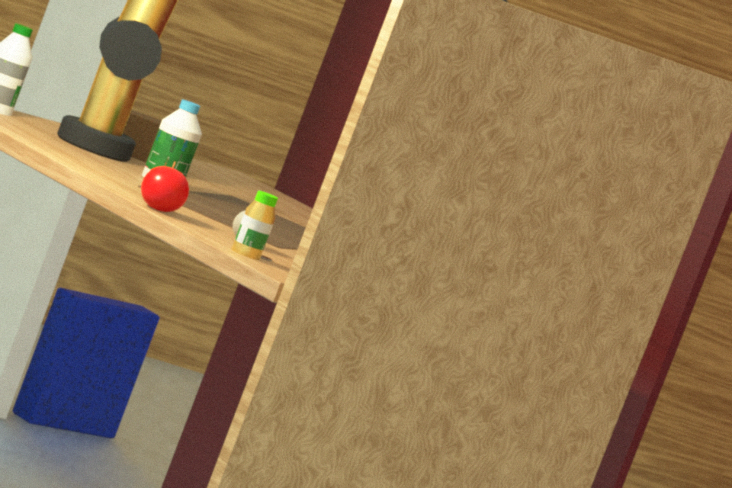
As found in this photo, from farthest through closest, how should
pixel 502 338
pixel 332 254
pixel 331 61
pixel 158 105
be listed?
1. pixel 158 105
2. pixel 331 61
3. pixel 502 338
4. pixel 332 254

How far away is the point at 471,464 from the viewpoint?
4553 millimetres

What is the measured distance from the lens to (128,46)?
4.86 m

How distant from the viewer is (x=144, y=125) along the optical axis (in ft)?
16.42

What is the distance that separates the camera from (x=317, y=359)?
4280 millimetres

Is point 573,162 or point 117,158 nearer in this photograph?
point 573,162

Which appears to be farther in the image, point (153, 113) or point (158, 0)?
point (153, 113)

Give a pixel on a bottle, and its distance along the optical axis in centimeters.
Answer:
(14, 66), 491.2 centimeters

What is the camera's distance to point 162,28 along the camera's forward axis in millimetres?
4890

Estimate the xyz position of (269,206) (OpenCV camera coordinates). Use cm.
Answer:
(-13.5, -5.3, 436.7)

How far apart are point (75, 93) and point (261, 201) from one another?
80.51 inches

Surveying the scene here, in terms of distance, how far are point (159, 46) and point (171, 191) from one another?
1.515 ft

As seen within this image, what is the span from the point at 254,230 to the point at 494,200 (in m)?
0.34

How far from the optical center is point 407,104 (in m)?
4.23

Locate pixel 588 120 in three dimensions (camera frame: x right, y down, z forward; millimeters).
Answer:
(318, -176, 4470)

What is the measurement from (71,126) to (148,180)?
43.7cm

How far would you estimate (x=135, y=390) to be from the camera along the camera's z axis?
7232 millimetres

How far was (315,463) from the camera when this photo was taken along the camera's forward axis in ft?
14.25
